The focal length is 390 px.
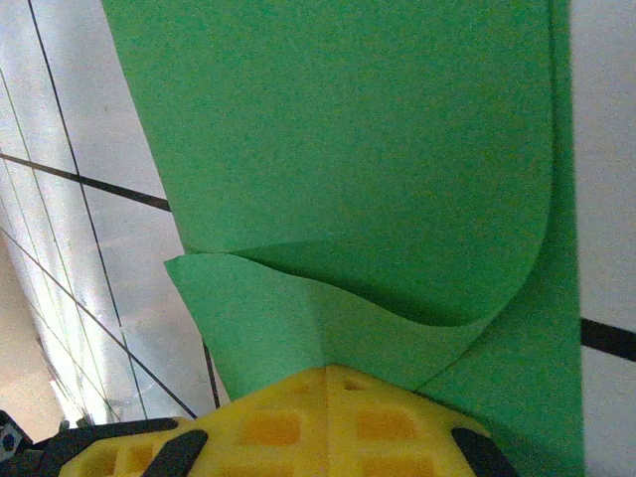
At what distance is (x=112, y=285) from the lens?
0.205m

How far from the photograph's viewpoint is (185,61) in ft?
0.313

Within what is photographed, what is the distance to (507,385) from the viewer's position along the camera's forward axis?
0.062 metres

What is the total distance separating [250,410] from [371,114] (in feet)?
0.182

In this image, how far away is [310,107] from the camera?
0.238 feet

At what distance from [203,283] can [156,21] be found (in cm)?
7.3

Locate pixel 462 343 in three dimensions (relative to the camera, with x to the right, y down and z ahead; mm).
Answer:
(24, 17, 64)

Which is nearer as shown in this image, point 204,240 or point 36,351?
point 204,240

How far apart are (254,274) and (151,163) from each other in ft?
0.191

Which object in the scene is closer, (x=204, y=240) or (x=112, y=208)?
(x=204, y=240)

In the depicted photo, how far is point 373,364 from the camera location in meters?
0.080

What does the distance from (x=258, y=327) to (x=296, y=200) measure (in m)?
0.041

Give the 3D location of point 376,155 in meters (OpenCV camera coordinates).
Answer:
(0.010, -0.015, 0.065)

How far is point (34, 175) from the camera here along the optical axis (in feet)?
0.850

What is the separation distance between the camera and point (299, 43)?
7.0 centimetres

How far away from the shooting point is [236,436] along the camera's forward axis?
0.063 m

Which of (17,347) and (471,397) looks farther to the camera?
(17,347)

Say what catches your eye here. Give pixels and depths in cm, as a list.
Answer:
- paper (348, 129): 6.8 cm
